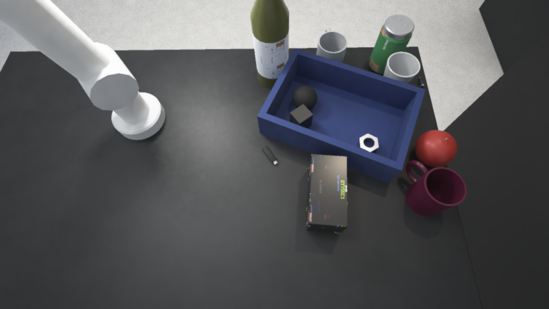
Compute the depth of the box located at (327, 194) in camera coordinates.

51.6 cm

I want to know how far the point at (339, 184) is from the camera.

52.4 cm

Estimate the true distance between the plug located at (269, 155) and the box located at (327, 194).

16.8 cm

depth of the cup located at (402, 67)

66.5 cm

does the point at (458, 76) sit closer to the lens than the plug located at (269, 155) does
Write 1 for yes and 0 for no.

0

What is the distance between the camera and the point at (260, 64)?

64.0 cm

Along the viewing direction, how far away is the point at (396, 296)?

51.6 cm

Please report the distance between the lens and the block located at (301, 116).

61.4 cm

